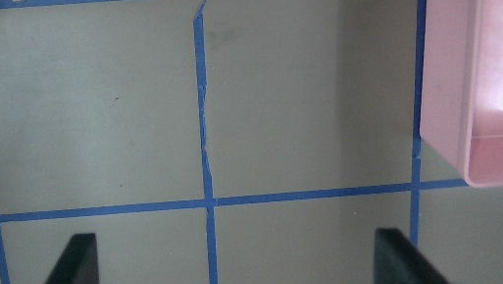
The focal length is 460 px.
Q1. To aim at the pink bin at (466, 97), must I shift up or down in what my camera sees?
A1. Up

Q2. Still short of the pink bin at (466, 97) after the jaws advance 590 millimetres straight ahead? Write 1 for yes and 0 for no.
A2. 0

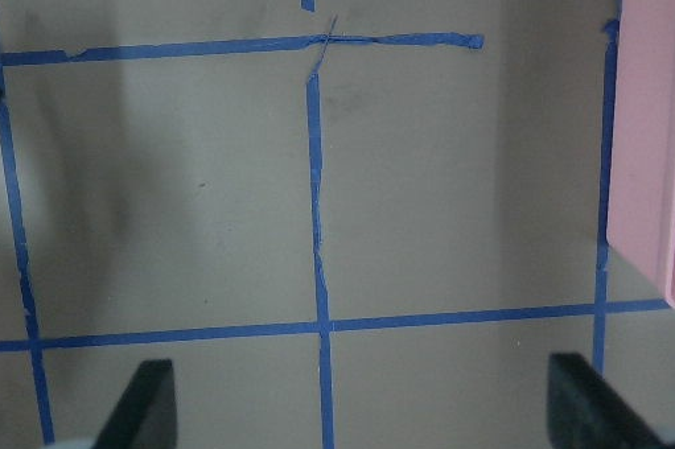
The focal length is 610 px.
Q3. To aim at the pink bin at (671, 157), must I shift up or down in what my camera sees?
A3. Up

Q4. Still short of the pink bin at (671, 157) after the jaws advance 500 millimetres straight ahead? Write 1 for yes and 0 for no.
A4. 0

